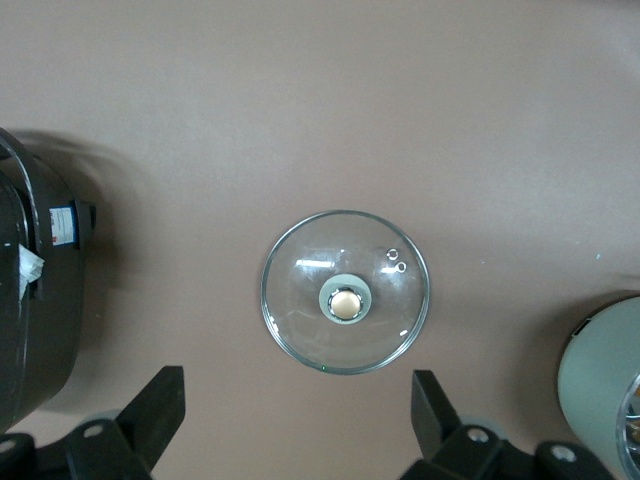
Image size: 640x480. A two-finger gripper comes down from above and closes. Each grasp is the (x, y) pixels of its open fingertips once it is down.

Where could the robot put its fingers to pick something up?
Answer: [[339, 270], [347, 328]]

